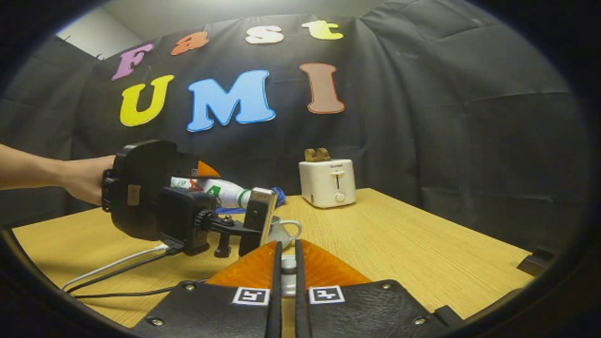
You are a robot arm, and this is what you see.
**Question:** From this vantage point, how far off is the spot at pixel <355, 157>? Reply in plain English.
**Answer:** The depth of the spot at pixel <355, 157> is 779 mm.

**Question:** From this vantage point, how far off is the spot at pixel <166, 274>? Reply in plain English.
**Answer:** The depth of the spot at pixel <166, 274> is 207 mm.

**Question:** From this vantage point, how far off is the spot at pixel <290, 30>? Reply in plain English.
**Answer:** The depth of the spot at pixel <290, 30> is 756 mm.

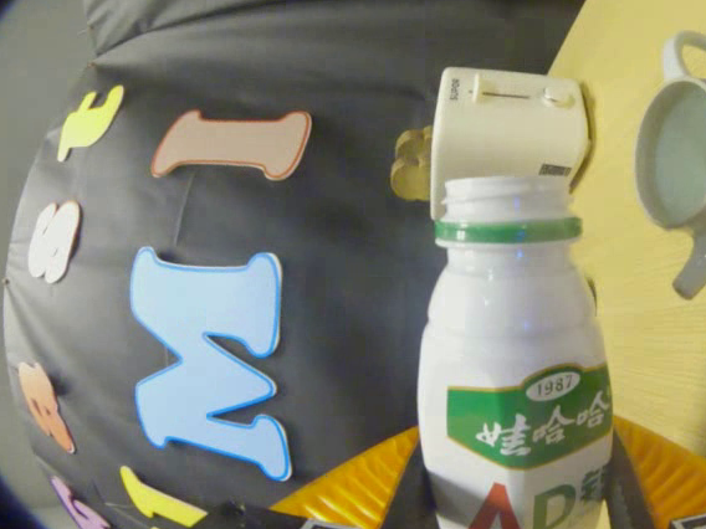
**Question:** From this vantage point, how far off is the spot at pixel <197, 296>? Reply in plain English.
**Answer:** The depth of the spot at pixel <197, 296> is 626 mm.

**Question:** From this vantage point, how far off is the spot at pixel <328, 401>? Reply in plain English.
**Answer:** The depth of the spot at pixel <328, 401> is 549 mm.

**Question:** From this vantage point, how far off is the spot at pixel <439, 465>? Reply in plain English.
**Answer:** The depth of the spot at pixel <439, 465> is 96 mm.

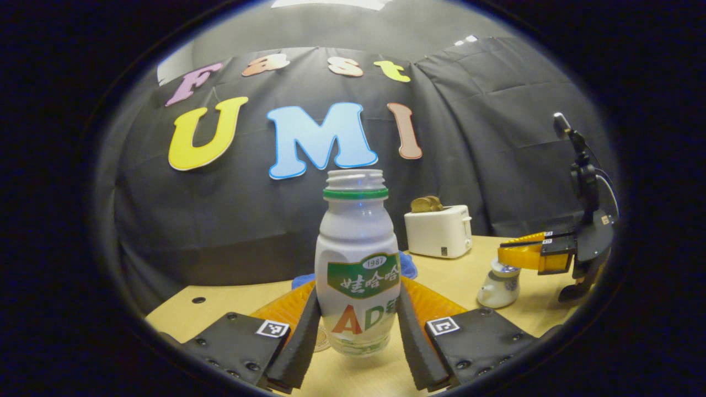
**Question:** From this vantage point, how far off is the spot at pixel <258, 307>? Reply in plain English.
**Answer:** The depth of the spot at pixel <258, 307> is 331 mm.

**Question:** From this vantage point, how far off is the spot at pixel <386, 309>? Reply in plain English.
**Answer:** The depth of the spot at pixel <386, 309> is 99 mm.

**Question:** From this vantage point, how far off is the spot at pixel <286, 90>? Reply in plain English.
**Answer:** The depth of the spot at pixel <286, 90> is 546 mm.

